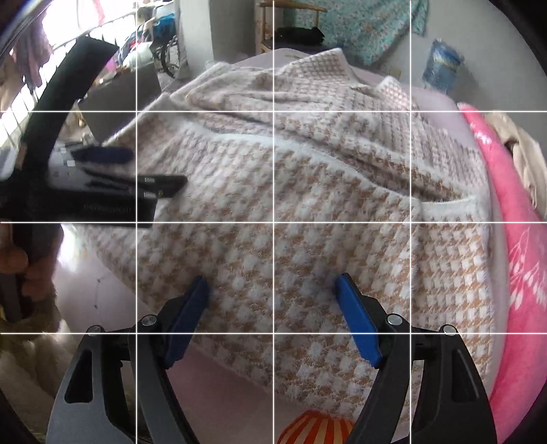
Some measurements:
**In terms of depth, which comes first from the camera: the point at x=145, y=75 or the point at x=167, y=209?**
The closer one is the point at x=167, y=209.

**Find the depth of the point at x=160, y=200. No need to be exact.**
The depth is 14 cm.

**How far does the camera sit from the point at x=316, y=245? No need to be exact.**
Close to 12 cm.

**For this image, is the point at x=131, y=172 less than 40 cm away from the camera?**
yes

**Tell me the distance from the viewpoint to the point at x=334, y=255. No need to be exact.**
It's about 12 cm away.

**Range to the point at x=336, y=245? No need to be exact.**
It's roughly 12 cm from the lens.

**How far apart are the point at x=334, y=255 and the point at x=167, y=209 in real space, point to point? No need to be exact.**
Straight line: 12 cm.

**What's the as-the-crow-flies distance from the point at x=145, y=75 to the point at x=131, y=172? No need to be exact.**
Close to 128 cm.

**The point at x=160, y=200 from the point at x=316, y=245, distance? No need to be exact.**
Around 12 cm, point to point.

